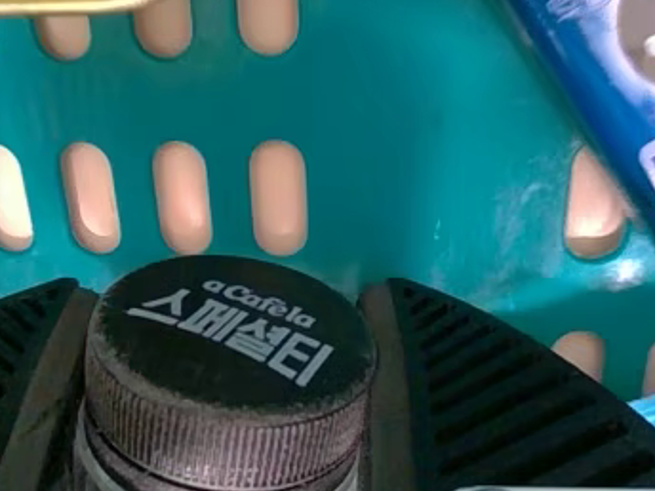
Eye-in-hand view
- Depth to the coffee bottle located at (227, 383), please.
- 3.7 in.
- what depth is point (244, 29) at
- 4.8 in.
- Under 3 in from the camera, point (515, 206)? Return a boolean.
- False
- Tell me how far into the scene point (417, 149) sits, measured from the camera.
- 5.0 in.
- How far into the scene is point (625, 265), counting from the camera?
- 5.3 in.
